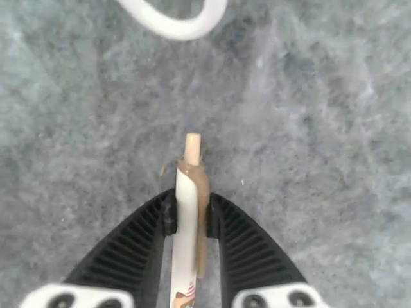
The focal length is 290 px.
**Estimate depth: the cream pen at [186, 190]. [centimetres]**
11.7 centimetres

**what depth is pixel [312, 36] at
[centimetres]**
10.6 centimetres

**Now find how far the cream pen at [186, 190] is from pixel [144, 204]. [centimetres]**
1.9 centimetres

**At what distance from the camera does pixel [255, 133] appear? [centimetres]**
11.6 centimetres

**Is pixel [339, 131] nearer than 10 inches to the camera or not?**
yes

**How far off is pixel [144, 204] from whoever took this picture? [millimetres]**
119 millimetres

